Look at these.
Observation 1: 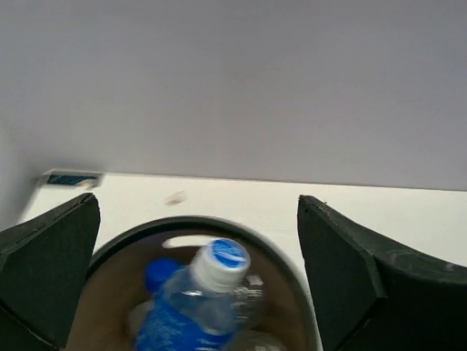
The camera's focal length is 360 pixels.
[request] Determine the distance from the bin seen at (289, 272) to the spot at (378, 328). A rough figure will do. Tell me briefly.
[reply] Around 226 millimetres, point to point.
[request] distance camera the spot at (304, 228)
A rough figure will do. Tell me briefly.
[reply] 141 millimetres or so.
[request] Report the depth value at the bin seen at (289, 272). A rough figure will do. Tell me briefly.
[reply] I'd say 302 millimetres.
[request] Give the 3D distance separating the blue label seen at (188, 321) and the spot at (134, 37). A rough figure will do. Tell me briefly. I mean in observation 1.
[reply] It comes to 360 millimetres.
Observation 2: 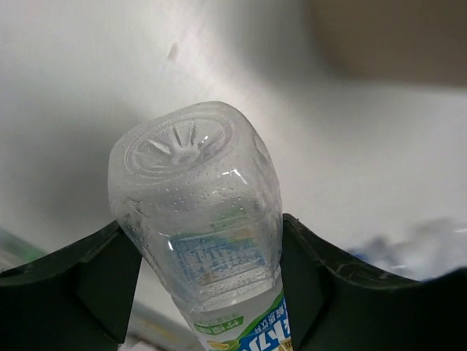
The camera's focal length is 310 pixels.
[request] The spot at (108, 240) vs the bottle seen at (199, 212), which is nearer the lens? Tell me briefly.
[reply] The spot at (108, 240) is in front.
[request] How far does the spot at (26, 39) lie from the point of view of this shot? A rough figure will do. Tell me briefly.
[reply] It's about 231 millimetres away.
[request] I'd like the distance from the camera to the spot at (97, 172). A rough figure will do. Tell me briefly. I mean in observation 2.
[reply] Estimated at 271 millimetres.
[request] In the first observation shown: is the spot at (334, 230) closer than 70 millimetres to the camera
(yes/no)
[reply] no
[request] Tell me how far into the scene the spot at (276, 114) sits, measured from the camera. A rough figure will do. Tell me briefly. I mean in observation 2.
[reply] About 308 millimetres from the camera.
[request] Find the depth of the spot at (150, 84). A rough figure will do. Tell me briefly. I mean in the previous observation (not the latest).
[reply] 506 millimetres from the camera.
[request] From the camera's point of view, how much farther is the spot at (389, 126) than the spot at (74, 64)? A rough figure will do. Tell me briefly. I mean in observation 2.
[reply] 106 millimetres, approximately.
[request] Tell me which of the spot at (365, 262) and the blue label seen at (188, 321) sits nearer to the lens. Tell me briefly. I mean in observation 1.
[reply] The spot at (365, 262), I think.
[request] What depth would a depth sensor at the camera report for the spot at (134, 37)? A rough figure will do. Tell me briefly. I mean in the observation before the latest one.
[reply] The spot at (134, 37) sits about 452 millimetres away.
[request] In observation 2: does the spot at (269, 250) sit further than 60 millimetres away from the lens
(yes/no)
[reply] yes
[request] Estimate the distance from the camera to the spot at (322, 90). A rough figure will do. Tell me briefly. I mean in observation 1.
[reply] The depth is 511 millimetres.
